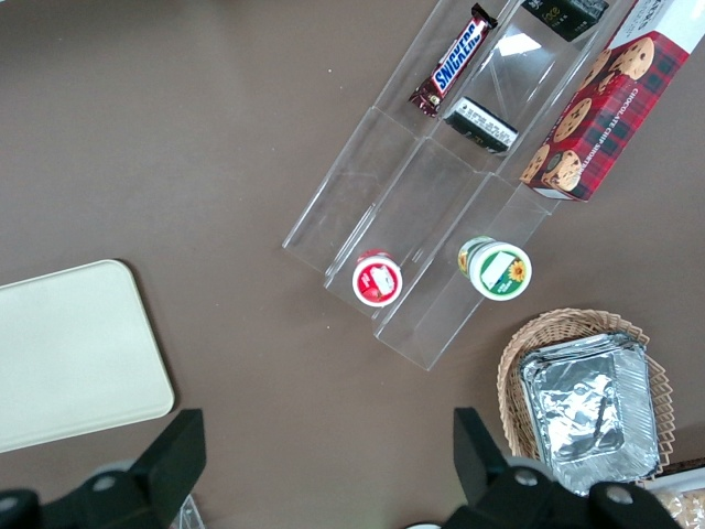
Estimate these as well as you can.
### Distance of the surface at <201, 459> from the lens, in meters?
roughly 0.141 m

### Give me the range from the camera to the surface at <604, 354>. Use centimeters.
roughly 57.4 cm

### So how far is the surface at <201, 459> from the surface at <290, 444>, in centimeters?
roughly 57.5 cm

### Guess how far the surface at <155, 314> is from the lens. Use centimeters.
roughly 64.2 cm

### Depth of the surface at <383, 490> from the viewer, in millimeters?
roughly 681 mm

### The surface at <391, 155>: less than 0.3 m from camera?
no

